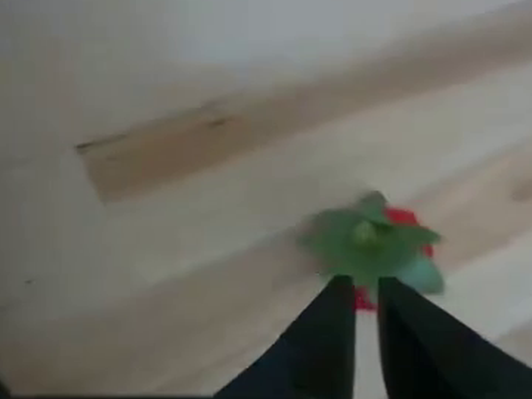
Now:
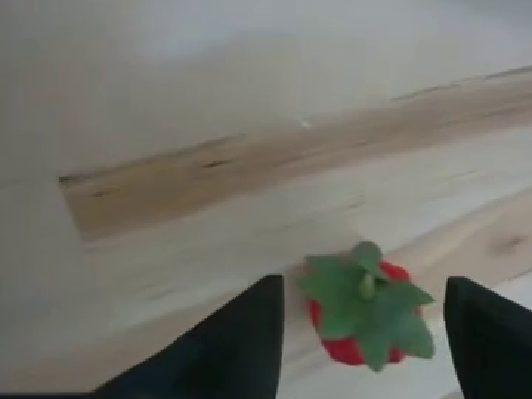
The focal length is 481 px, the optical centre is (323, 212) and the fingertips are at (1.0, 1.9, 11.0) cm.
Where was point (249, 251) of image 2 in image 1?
[262, 206]
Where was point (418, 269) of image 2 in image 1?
[435, 218]
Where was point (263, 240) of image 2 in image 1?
[275, 194]
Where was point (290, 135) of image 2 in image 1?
[288, 88]
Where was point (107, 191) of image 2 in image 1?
[121, 155]
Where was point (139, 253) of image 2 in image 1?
[158, 212]
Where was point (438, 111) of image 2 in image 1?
[438, 53]
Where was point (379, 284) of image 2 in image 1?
[381, 230]
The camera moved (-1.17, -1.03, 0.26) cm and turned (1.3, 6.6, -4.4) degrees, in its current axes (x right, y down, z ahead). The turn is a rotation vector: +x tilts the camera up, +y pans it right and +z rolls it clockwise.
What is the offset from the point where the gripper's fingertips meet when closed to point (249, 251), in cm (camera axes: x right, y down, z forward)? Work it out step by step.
In image 1: (262, 206)
Lens distortion: small
With the camera's turn undone = (262, 206) rotated by (-1.3, -6.6, 4.4) degrees = (205, 210)
Parallax in x = 205 - 249 = -44 px
Pixels from centre = 205 - 323 = -118 px
Depth = (focal length * move right - pixels from centre * move ahead) / parallax = (481 * (-1.17) - (-118) * 0.26) / (-44) = (-562.77 - (-30.68)) / (-44) = -532.09 / (-44) = 12.1 cm
Right of the camera = (x - centre x) * depth / focal length = (249 - 323) * 12.1 / 481 = -1.9 cm
Down from the camera = (y - centre y) * depth / focal length = (251 - 212) * 12.1 / 481 = 1.0 cm
Offset = (right, down, depth) - fingertips = (-1.9, 1.0, 12.1) - (1.0, 1.9, 11.0) = (-2.9, -0.9, 1.1) cm
Between the fingers? maybe
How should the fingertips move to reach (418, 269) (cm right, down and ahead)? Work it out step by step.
In image 1: (435, 218)
Lens distortion: small
With the camera's turn undone = (435, 218) rotated by (-1.3, -6.6, 4.4) degrees = (377, 235)
Parallax in x = 377 - 418 = -41 px
Pixels from centre = 377 - 323 = 54 px
Depth = (focal length * move right - pixels from centre * move ahead) / parallax = (481 * (-1.17) - 54 * 0.26) / (-41) = (-562.77 - 14.04) / (-41) = -576.81 / (-41) = 14.1 cm
Right of the camera = (x - centre x) * depth / focal length = (418 - 323) * 14.1 / 481 = 2.8 cm
Down from the camera = (y - centre y) * depth / focal length = (269 - 212) * 14.1 / 481 = 1.7 cm
Offset = (right, down, depth) - fingertips = (2.8, 1.7, 14.1) - (1.0, 1.9, 11.0) = (1.8, -0.2, 3.1) cm
Between the fingers? no
